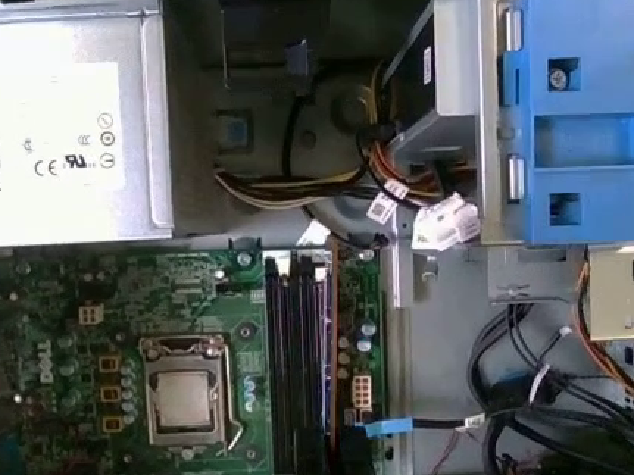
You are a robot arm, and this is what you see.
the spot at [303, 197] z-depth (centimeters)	34.3
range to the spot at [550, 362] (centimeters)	36.7
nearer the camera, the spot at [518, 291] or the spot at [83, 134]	spot at [83, 134]
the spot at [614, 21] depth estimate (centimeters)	19.4
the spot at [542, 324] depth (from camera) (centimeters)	36.4
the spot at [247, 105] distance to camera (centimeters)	35.0
